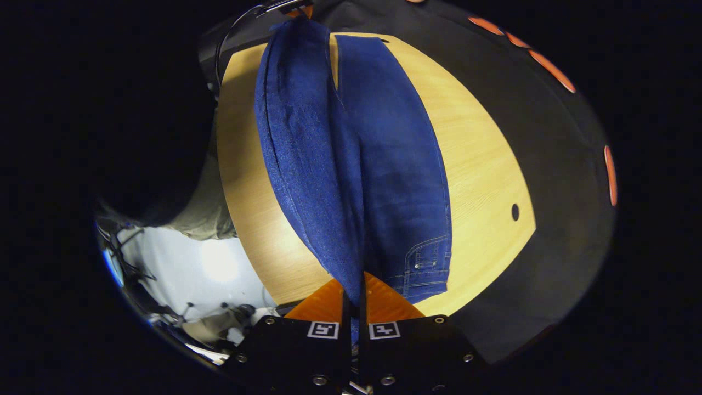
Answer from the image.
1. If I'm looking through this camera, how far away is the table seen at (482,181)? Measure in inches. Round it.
12 in
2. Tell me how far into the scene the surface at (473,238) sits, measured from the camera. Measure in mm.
283 mm
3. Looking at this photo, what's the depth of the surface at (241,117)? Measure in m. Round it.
0.21 m
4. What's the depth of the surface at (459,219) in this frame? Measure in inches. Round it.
11 in
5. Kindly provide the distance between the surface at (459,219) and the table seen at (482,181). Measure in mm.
131 mm
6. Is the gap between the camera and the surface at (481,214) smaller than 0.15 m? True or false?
False
